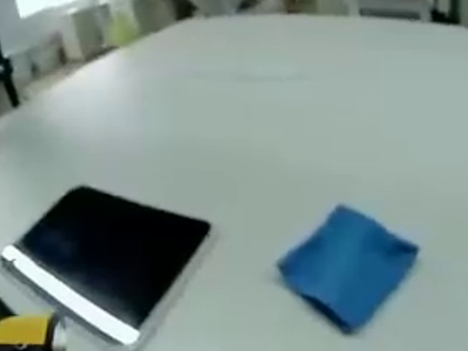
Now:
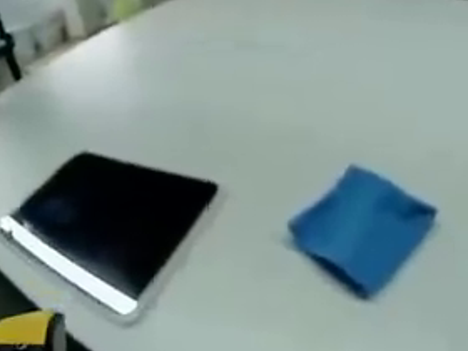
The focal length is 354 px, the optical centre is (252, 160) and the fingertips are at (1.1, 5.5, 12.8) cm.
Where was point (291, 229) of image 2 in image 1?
[280, 268]
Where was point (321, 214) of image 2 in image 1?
[310, 254]
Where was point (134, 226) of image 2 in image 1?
[131, 261]
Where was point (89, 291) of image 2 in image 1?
[91, 322]
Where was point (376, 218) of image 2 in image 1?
[362, 257]
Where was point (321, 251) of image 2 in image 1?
[310, 290]
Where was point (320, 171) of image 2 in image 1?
[309, 207]
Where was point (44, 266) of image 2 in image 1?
[45, 296]
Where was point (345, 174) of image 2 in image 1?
[332, 214]
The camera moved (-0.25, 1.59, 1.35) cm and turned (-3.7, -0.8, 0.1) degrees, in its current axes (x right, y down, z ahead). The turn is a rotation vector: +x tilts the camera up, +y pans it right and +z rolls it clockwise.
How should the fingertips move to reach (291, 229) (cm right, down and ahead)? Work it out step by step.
Match in image 1: (280, 268)
Lens distortion: too large to triangulate
Depth ≈ 27.5 cm
Right of the camera ≈ 3.1 cm
Down from the camera ≈ 5.5 cm
Offset = (right, down, depth) - fingertips = (3.1, 5.5, 27.5) - (1.1, 5.5, 12.8) = (2.0, 0.0, 14.7) cm
Would closing now pinch that exact spot? no
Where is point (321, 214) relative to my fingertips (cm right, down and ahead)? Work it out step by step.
Match in image 1: (310, 254)
Lens distortion: too large to triangulate
Depth ≈ 28.2 cm
Right of the camera ≈ 5.7 cm
Down from the camera ≈ 4.4 cm
Offset = (right, down, depth) - fingertips = (5.7, 4.4, 28.2) - (1.1, 5.5, 12.8) = (4.6, -1.1, 15.4) cm
Would closing now pinch that exact spot? no
